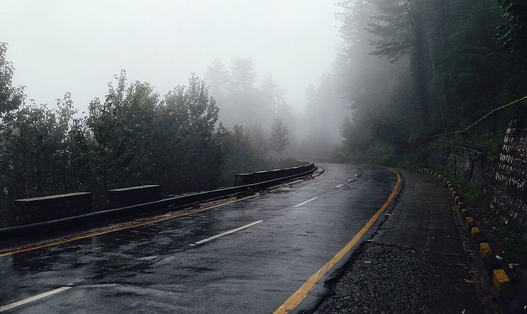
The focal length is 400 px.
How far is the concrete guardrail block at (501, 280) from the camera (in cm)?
573.0
